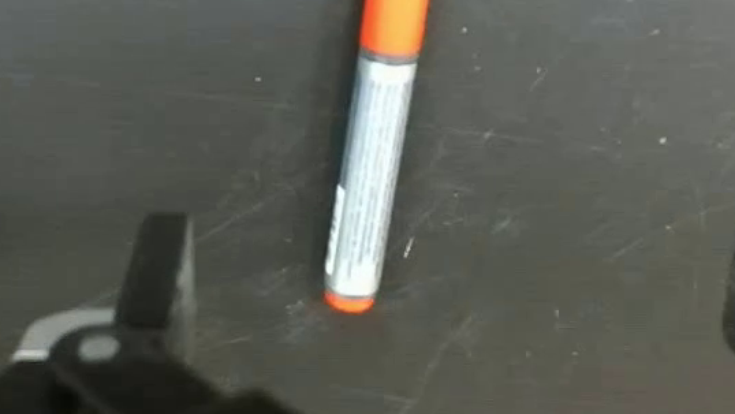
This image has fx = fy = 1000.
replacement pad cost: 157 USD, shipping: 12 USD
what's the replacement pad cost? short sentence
The replacement pad costs 157 USD.
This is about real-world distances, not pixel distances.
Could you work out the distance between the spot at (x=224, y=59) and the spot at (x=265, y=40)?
14 millimeters
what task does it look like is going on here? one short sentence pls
The gripper looks to be open over a marker, probably to pick it up.
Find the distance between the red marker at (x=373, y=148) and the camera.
307 millimeters
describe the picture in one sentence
A marker with an orange cap and a pale printed barrel lies on a scuffed dark surface, with black gripper parts at the lower left and right edge.
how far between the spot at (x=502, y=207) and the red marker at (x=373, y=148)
62 millimeters
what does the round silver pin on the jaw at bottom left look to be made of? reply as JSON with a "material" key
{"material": "metal"}
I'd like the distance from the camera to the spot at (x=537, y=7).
310 millimeters
